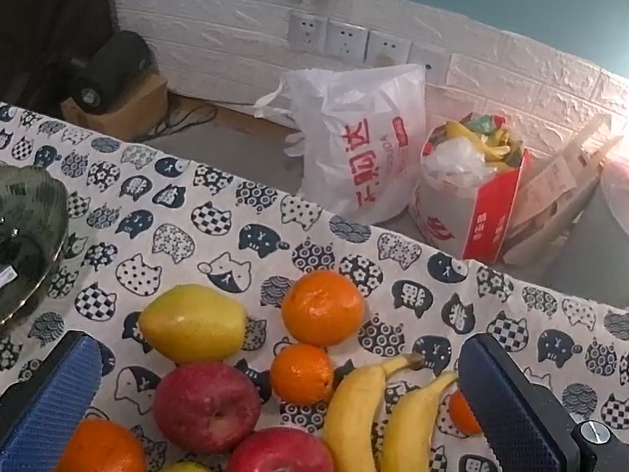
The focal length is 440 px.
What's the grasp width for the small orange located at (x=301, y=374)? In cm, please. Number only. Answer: 4.8
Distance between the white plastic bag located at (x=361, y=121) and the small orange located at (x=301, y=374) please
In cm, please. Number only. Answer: 55.9
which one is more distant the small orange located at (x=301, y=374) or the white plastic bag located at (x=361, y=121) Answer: white plastic bag
